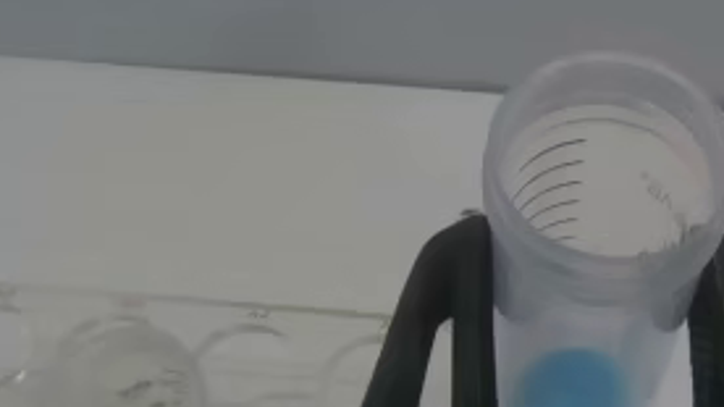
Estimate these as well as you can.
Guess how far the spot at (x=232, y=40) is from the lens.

416 mm

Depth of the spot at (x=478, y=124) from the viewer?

392 mm

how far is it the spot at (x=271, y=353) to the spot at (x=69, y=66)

199 mm

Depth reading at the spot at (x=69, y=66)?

443 mm

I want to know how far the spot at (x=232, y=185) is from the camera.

382 mm

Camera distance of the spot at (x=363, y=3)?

386 mm

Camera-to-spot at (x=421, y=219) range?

357 mm

